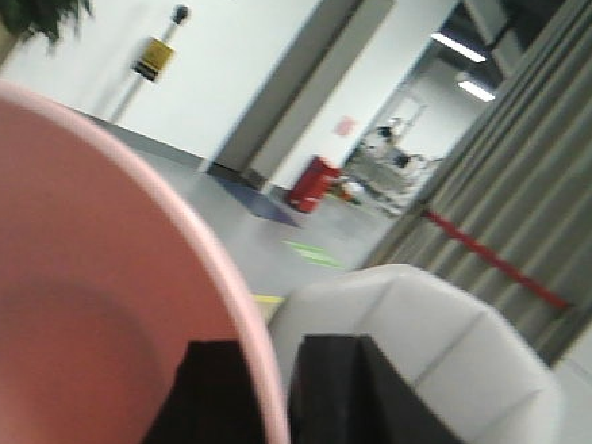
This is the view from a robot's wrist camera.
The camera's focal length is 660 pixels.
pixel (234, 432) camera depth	90 mm.
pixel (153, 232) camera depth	131 mm.
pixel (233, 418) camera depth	93 mm.
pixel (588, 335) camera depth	2727 mm.
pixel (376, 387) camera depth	95 mm.
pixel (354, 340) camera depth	114 mm.
